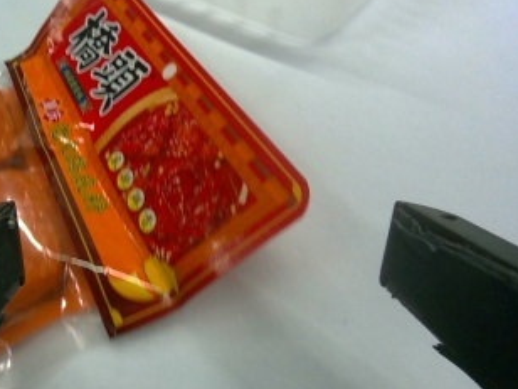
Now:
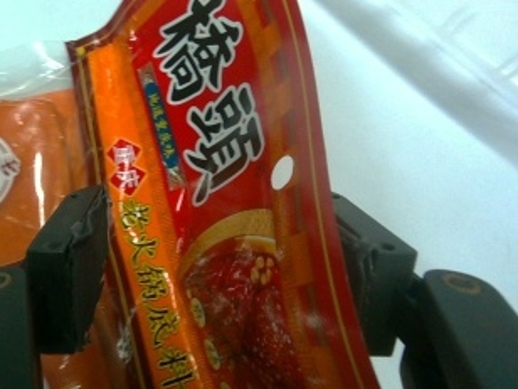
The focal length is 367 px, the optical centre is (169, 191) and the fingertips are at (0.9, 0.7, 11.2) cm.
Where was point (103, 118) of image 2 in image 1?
[33, 91]
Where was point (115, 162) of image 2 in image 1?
[44, 108]
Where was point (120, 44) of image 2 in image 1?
[41, 52]
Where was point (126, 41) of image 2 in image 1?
[46, 50]
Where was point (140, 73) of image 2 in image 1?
[57, 62]
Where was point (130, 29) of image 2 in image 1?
[47, 43]
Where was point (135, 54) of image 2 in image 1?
[52, 54]
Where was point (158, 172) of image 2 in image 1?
[74, 107]
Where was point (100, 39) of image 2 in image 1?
[27, 54]
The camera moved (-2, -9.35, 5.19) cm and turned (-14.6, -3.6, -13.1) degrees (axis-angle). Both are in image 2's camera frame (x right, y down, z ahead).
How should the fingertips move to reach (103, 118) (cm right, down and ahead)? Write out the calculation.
Same point in image 1: (33, 91)
Lens distortion: small
Without the rotation = (33, 91) rotated by (14.6, 3.6, 13.1) degrees = (84, -46)
Disparity in y = -46 − 118 = -164 px
Pixels from centre = -46 − 191 = -237 px
Depth = (focal length × move down − pixels from centre × move ahead) / disparity = (367 × (-9.35) − (-237) × 5.19) / (-164) = (-3431.45 − (-1230.03)) / (-164) = -2201.42 / (-164) = 13.4 cm
Right of the camera = (x − centre x) × depth / focal length = (103 − 169) × 13.4 / 367 = -2.4 cm
Down from the camera = (y − centre y) × depth / focal length = (118 − 191) × 13.4 / 367 = -2.7 cm
Offset = (right, down, depth) − fingertips = (-2.4, -2.7, 13.4) − (0.9, 0.7, 11.2) = (-3.3, -3.4, 2.2) cm
Between the fingers? no
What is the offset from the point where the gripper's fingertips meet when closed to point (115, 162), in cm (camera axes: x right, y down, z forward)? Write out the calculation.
Same point in image 1: (44, 108)
Lens distortion: small
Without the rotation = (44, 108) rotated by (14.6, 3.6, 13.1) degrees = (92, -23)
Disparity in y = -23 − 162 = -185 px
Pixels from centre = -23 − 191 = -214 px
Depth = (focal length × move down − pixels from centre × move ahead) / disparity = (367 × (-9.35) − (-214) × 5.19) / (-185) = (-3431.45 − (-1110.66)) / (-185) = -2320.79 / (-185) = 12.5 cm
Right of the camera = (x − centre x) × depth / focal length = (115 − 169) × 12.5 / 367 = -1.8 cm
Down from the camera = (y − centre y) × depth / focal length = (162 − 191) × 12.5 / 367 = -1.0 cm
Offset = (right, down, depth) − fingertips = (-1.8, -1.0, 12.5) − (0.9, 0.7, 11.2) = (-2.7, -1.7, 1.3) cm
Between the fingers? no
